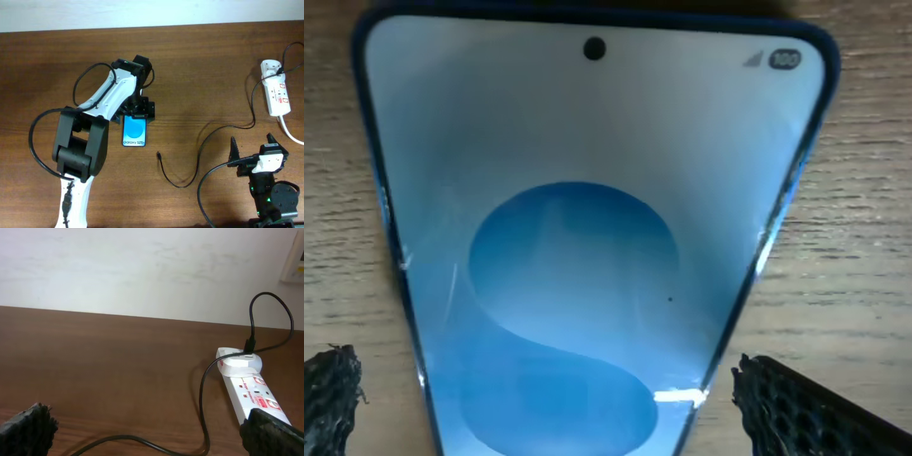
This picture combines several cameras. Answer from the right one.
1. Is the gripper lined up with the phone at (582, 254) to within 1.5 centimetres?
nope
